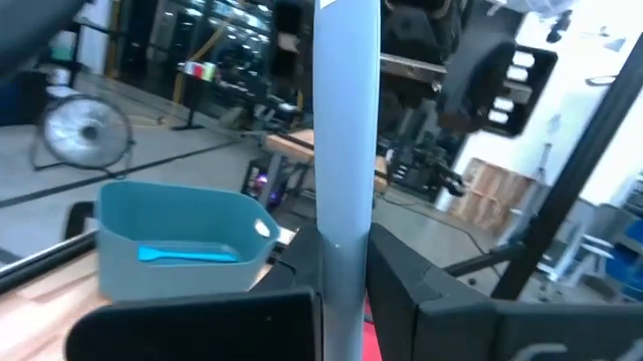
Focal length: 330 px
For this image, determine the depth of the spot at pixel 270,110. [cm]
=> About 435.0 cm
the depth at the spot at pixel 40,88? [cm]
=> About 283.6 cm
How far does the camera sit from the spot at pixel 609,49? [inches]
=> About 139.0 in
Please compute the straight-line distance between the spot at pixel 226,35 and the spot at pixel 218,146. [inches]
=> About 60.8 in
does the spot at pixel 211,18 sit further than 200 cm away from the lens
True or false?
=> True
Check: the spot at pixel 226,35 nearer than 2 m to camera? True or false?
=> False
